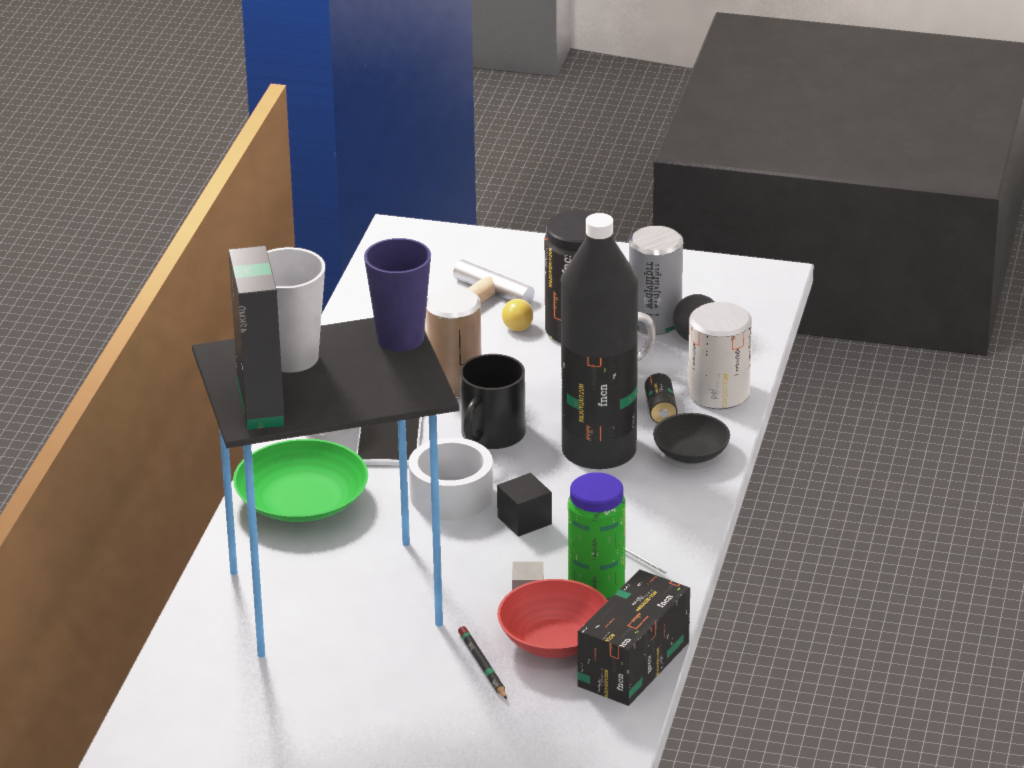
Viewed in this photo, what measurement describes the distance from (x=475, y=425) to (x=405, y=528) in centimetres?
21.1

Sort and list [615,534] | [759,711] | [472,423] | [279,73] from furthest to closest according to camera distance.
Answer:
[759,711], [279,73], [472,423], [615,534]

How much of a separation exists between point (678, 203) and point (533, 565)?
210.8 centimetres

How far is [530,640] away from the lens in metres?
3.666

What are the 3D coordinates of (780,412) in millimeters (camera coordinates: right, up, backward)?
(448, -48, -5647)

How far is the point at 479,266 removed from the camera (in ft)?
14.007

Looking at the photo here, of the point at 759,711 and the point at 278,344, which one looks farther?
the point at 759,711

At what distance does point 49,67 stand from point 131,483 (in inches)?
113.64

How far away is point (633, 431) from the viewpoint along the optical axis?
155.14 inches

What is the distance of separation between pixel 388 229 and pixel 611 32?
2361 mm

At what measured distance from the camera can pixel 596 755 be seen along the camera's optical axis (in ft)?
11.516

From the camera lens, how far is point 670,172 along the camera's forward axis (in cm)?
572.8

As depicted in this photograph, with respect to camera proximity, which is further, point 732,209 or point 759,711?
point 732,209

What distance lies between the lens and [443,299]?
402.5 centimetres

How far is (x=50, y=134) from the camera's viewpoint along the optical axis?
646.8 cm

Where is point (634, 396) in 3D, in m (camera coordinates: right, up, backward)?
(0.142, -0.014, -3.915)

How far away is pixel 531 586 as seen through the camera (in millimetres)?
3697
